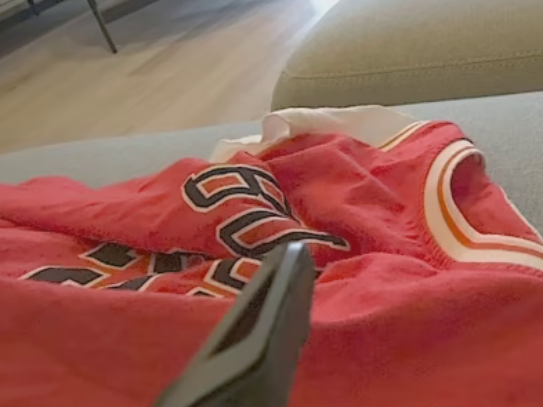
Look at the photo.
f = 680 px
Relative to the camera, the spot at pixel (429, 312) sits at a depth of 22 cm.
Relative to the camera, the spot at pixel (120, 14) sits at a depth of 237 cm.
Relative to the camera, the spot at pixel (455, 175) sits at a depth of 31 cm.
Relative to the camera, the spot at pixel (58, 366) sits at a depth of 24 cm.
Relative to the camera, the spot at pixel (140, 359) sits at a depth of 23 cm.
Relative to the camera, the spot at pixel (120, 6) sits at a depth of 237 cm.
